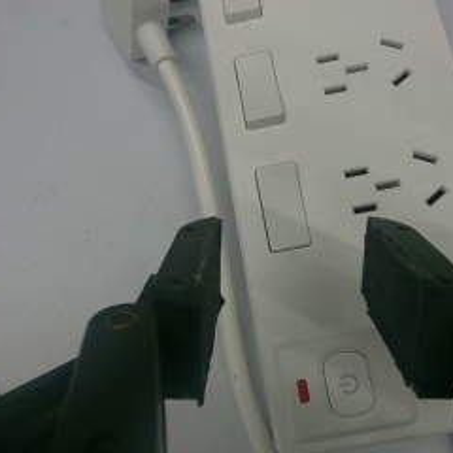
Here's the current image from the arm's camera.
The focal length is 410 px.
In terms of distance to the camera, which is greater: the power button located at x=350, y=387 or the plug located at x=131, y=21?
the plug
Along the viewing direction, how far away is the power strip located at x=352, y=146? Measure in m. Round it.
around 0.14 meters
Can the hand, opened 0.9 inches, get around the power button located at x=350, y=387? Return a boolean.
true
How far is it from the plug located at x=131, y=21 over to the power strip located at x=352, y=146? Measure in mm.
around 97 millimeters
